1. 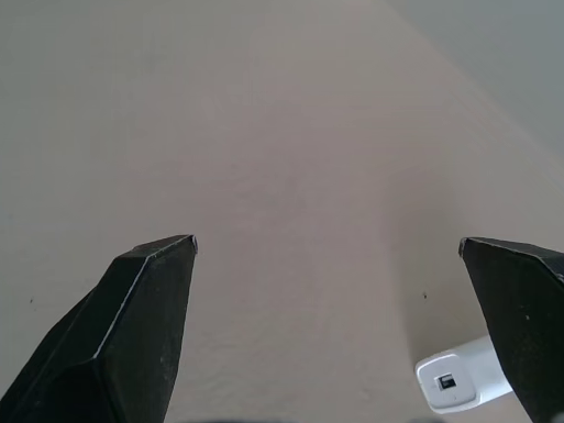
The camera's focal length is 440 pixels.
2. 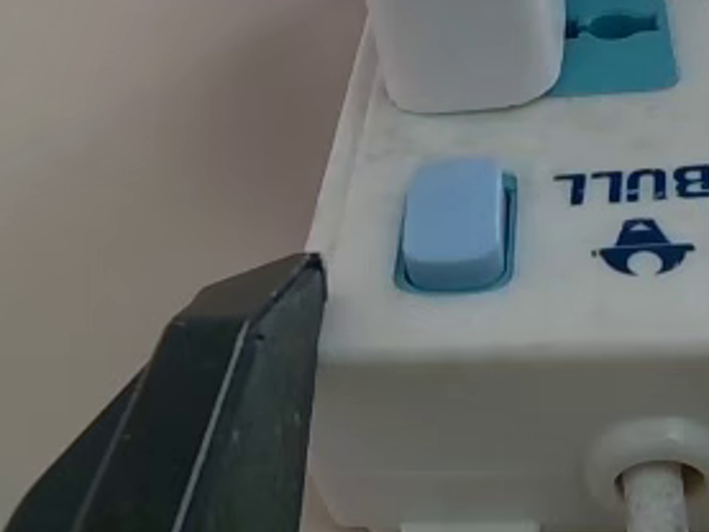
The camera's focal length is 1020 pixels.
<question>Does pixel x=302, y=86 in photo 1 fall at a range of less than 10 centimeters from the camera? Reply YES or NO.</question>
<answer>NO</answer>
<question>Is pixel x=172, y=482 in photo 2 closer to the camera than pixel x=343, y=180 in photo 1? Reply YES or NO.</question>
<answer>YES</answer>
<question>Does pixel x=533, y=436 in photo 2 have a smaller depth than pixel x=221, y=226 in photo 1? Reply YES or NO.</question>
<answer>YES</answer>
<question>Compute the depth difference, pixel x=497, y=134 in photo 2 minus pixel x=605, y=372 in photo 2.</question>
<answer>2.7 centimeters</answer>
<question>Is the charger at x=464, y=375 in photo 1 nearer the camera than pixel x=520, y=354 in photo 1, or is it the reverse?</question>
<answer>pixel x=520, y=354 in photo 1</answer>
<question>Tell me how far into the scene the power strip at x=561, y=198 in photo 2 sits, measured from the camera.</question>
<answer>11.8 centimeters</answer>
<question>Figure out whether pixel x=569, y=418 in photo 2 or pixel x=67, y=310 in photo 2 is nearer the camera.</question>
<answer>pixel x=569, y=418 in photo 2</answer>
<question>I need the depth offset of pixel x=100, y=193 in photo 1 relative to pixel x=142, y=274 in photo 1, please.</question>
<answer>13.7 centimeters</answer>
